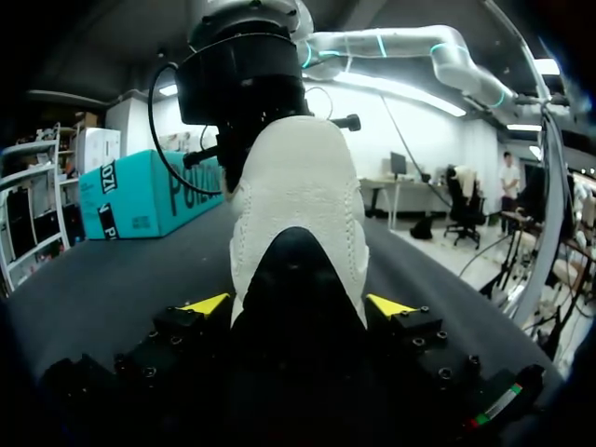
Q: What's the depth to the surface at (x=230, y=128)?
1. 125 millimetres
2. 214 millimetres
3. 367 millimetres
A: 1
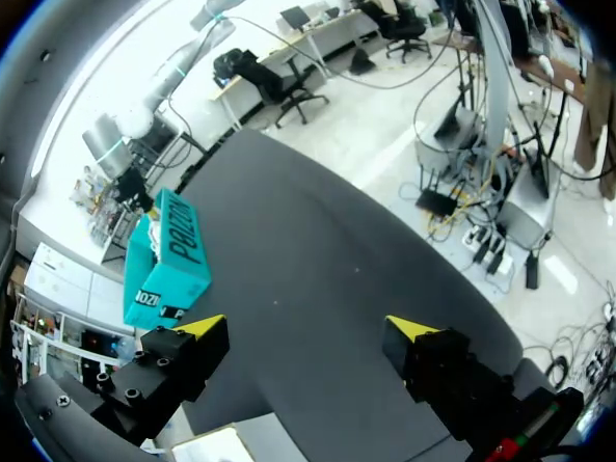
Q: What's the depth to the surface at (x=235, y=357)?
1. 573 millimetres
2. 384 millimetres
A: 2
